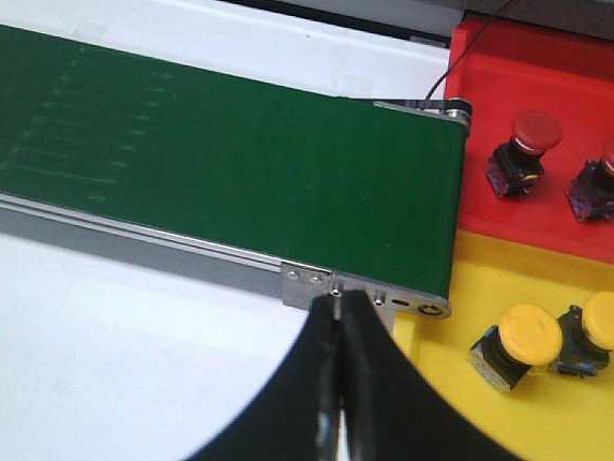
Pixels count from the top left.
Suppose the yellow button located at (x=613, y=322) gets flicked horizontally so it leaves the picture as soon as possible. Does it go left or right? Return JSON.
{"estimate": "right"}

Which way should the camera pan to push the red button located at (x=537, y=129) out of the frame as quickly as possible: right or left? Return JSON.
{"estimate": "left"}

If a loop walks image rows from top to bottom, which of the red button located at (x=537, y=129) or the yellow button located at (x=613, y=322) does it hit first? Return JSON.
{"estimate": "the red button"}

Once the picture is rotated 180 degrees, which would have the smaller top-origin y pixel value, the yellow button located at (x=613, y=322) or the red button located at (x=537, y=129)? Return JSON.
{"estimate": "the yellow button"}

